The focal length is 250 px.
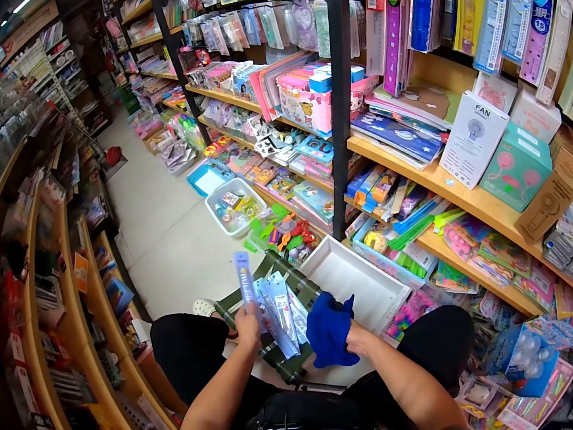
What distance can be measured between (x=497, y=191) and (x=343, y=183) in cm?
42.1

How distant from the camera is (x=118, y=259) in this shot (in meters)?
1.149

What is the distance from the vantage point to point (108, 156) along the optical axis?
1849 millimetres

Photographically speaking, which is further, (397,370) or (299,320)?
(299,320)

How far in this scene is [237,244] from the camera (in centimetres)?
112.1

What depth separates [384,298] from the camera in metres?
0.876

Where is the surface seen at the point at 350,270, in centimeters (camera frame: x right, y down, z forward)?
(26.2, 22.8, 96.3)

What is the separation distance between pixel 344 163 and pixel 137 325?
989 millimetres

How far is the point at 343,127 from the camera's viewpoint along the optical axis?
0.514 meters

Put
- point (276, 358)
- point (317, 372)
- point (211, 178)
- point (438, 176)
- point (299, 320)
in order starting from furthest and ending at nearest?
point (211, 178)
point (317, 372)
point (299, 320)
point (276, 358)
point (438, 176)

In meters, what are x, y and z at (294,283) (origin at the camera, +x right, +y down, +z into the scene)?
(0.021, 0.186, 0.649)

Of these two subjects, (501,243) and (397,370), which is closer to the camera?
(397,370)

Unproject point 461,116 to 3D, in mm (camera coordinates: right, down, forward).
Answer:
(326, -187, 345)

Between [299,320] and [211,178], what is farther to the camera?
[211,178]

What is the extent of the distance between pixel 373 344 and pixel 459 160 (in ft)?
1.332

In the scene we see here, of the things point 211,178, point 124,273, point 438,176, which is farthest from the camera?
point 211,178

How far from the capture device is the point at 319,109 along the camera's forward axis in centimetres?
49.8

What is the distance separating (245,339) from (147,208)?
126.5 centimetres

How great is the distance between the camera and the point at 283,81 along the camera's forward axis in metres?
0.549

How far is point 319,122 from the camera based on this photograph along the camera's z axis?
0.531m

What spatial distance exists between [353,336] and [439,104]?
53.8cm

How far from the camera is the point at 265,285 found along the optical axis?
660 mm

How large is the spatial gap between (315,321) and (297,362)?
0.588 ft
